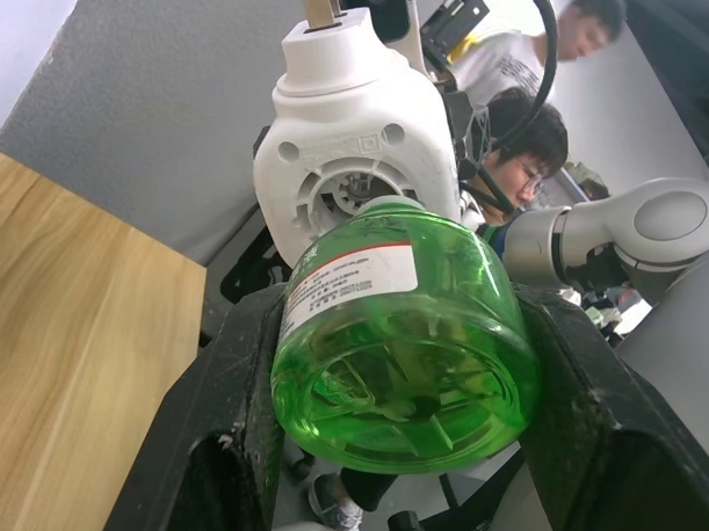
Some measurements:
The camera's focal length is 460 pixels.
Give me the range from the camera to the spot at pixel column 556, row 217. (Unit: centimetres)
I'd say 32.7 centimetres.
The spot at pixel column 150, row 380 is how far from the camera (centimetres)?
Close to 40.0 centimetres.
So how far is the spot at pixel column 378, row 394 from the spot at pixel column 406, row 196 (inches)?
I get 2.3 inches.
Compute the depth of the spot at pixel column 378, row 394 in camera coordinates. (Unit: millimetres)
Estimated at 73 millimetres.
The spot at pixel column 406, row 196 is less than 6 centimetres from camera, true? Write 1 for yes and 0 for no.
0
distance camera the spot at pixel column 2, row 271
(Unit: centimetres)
The spot at pixel column 2, row 271 sits about 37.1 centimetres away.
